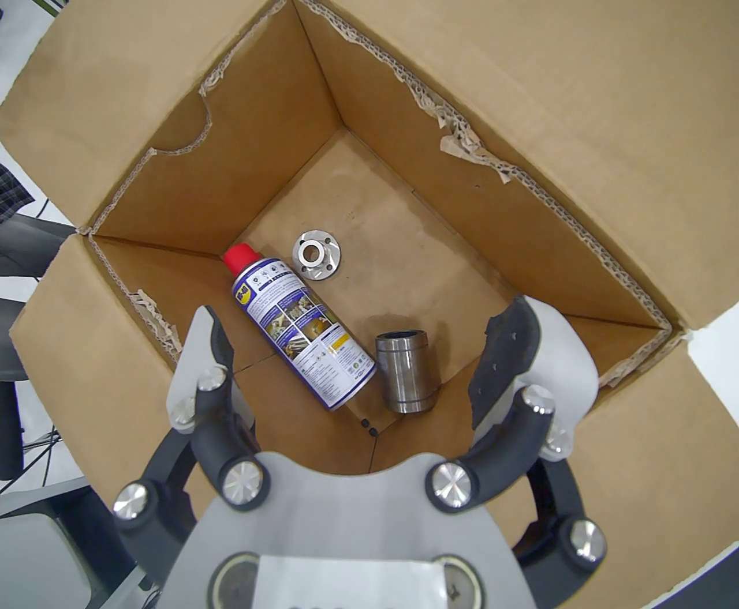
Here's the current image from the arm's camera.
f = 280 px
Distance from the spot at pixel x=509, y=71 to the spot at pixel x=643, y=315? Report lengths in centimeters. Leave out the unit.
14.2
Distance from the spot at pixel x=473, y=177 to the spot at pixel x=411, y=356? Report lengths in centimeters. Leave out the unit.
15.8
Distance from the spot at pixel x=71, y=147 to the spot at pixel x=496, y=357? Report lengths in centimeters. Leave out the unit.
29.2
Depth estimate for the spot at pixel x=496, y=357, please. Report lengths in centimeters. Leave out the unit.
9.0
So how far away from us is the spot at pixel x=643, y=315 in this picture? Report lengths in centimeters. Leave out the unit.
13.3
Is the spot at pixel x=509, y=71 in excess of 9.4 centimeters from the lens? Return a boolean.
true
